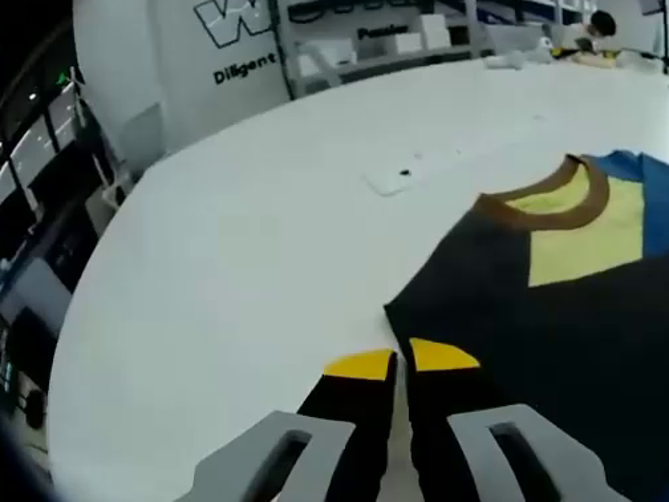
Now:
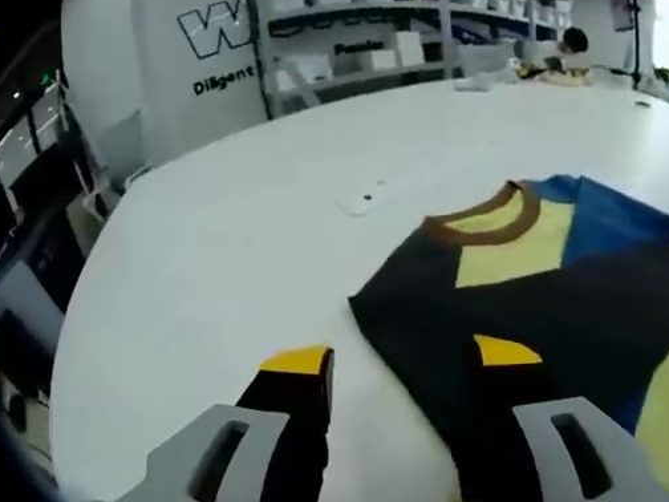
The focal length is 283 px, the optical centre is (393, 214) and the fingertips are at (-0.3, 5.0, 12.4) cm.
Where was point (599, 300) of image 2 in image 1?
out of view
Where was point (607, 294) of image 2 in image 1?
out of view
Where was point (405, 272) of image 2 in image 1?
[459, 264]
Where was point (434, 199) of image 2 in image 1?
[478, 178]
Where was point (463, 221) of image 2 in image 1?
[525, 199]
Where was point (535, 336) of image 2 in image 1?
[620, 342]
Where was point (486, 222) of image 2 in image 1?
[552, 202]
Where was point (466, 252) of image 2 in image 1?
[535, 239]
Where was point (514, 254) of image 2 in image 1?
[588, 241]
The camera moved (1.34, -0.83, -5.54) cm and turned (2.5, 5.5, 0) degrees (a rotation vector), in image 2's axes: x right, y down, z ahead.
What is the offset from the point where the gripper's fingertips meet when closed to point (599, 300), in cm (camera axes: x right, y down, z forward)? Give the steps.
Match in image 1: out of view, so can't triangulate
Depth by eye ≈ 16.0 cm
Right of the camera ≈ 15.2 cm
Down from the camera ≈ 6.4 cm
From the fingertips = (right, down, depth) - fingertips = (15.2, 6.4, 16.0) - (-0.3, 5.0, 12.4) = (15.5, 1.4, 3.6) cm
Between the fingers? no
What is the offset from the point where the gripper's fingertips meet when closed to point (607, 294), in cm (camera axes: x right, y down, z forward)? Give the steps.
Match in image 1: out of view, so can't triangulate
Depth by eye ≈ 16.2 cm
Right of the camera ≈ 16.2 cm
Down from the camera ≈ 6.0 cm
From the fingertips = (right, down, depth) - fingertips = (16.2, 6.0, 16.2) - (-0.3, 5.0, 12.4) = (16.5, 1.0, 3.8) cm
Between the fingers? no
